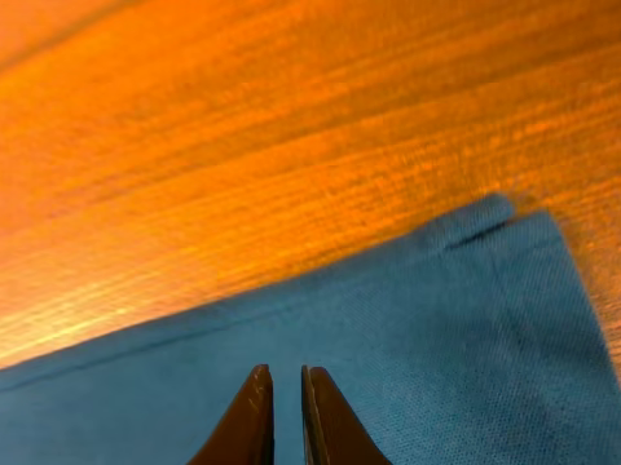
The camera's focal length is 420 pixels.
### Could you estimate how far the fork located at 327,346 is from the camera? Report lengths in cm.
I don't see any fork in this image.

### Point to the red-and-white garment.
I don't see a red-and-white garment.

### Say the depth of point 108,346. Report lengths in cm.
~17.1 centimeters.

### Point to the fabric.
468,337

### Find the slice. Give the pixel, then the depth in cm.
I don't see the slice anywhere in the frame.

